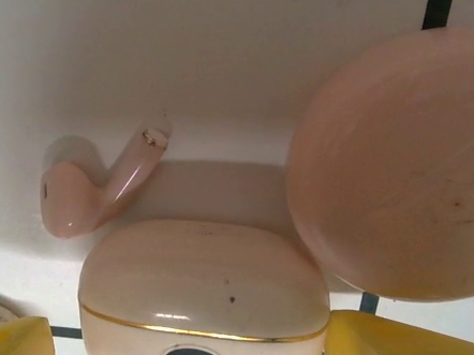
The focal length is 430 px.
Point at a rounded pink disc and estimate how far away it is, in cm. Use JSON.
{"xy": [415, 165], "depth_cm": 6.7}
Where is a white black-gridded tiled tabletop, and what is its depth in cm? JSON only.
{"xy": [158, 38], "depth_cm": 8.1}
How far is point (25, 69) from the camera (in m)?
0.088
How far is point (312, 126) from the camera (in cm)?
7.2
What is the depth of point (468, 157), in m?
0.064
